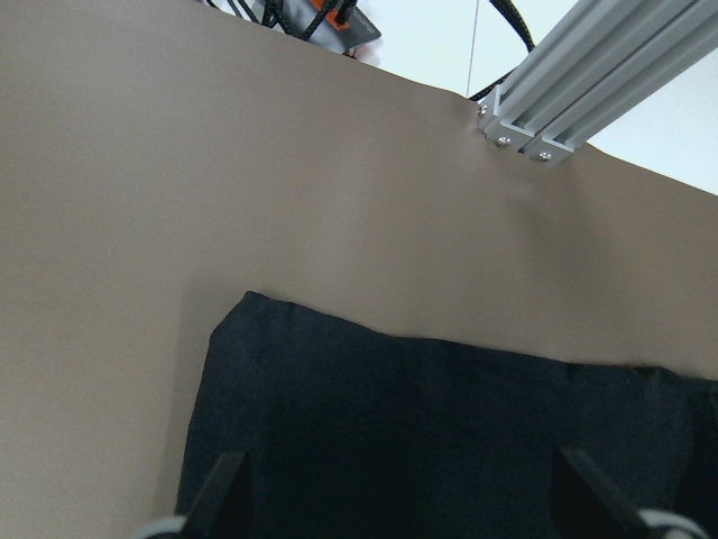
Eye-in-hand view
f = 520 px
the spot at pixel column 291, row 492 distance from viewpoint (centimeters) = 25.9
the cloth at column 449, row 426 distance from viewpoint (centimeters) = 29.6
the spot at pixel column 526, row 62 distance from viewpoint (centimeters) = 33.2
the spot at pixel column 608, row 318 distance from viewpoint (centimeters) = 35.6
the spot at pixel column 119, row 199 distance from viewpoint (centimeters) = 27.7
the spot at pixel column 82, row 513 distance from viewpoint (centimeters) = 22.8
